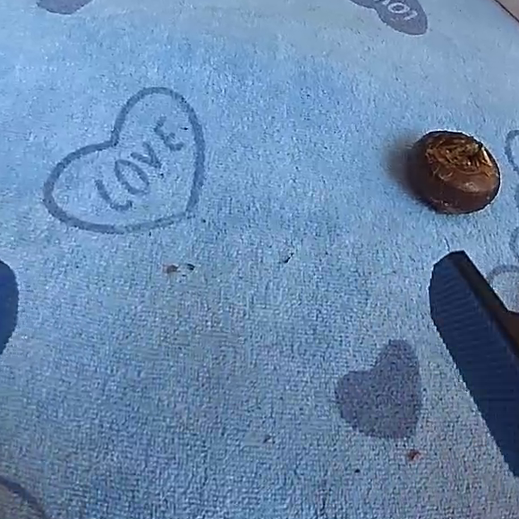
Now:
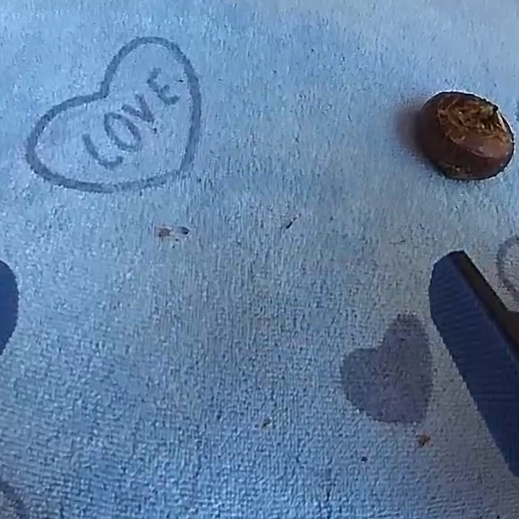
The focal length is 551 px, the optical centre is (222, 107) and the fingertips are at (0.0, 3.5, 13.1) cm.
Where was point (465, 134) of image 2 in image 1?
[452, 171]
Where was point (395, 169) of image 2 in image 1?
[386, 205]
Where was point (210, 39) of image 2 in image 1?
[212, 87]
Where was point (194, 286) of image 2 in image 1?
[199, 317]
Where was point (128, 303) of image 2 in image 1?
[139, 333]
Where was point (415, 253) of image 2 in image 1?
[406, 283]
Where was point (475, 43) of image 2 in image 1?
[466, 80]
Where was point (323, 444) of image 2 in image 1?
[319, 457]
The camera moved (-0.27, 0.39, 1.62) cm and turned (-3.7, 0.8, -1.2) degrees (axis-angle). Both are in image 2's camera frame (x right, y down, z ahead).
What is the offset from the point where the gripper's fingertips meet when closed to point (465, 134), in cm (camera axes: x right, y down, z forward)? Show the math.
In image 1: (452, 171)
Lens distortion: noticeable, but triangulation still works here
With the camera's turn undone = (452, 171) rotated by (3.7, -0.8, 1.2) degrees = (441, 140)
Disparity in x = 441 - 465 = -24 px
Pixels from centre = 441 - 222 = 219 px
Depth = (focal length × move right - pixels from centre × move ahead) / disparity = (551 × (-0.27) - 219 × 1.62) / (-24) = (-148.77 - 354.78) / (-24) = -503.55 / (-24) = 21.0 cm
Right of the camera ≈ 10.0 cm
Down from the camera ≈ 1.1 cm
From the fingertips = (right, down, depth) - fingertips = (10.0, 1.1, 21.0) - (0.0, 3.5, 13.1) = (10.0, -2.4, 7.9) cm
Between the fingers? no
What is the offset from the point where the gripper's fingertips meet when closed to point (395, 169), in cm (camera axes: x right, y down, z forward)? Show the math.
In image 1: (386, 205)
Lens distortion: too large to triangulate
Estimated depth ≈ 20.6 cm
Right of the camera ≈ 6.7 cm
Down from the camera ≈ 2.4 cm
From the fingertips = (right, down, depth) - fingertips = (6.7, 2.4, 20.6) - (0.0, 3.5, 13.1) = (6.7, -1.1, 7.5) cm
Between the fingers? no
